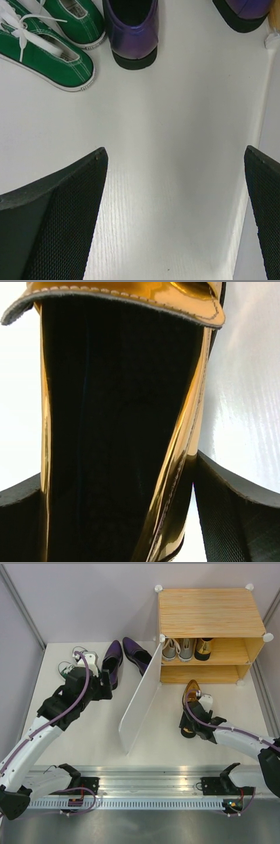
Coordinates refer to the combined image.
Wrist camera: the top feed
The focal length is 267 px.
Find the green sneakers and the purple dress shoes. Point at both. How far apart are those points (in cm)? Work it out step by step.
Green sneakers: pixel (30, 36), depth: about 35.1 cm
Purple dress shoes: pixel (131, 9), depth: about 37.0 cm
Difference in the image plane: about 13.8 cm
Depth difference = 37.0 - 35.1 = 1.9 cm
Straight-line distance = sqrt(difference in the image plane^2 + depth difference^2) = sqrt(13.8^2 + 1.9^2) = 13.9 cm
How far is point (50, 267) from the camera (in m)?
0.083
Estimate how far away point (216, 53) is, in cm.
45.2
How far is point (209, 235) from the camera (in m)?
0.396
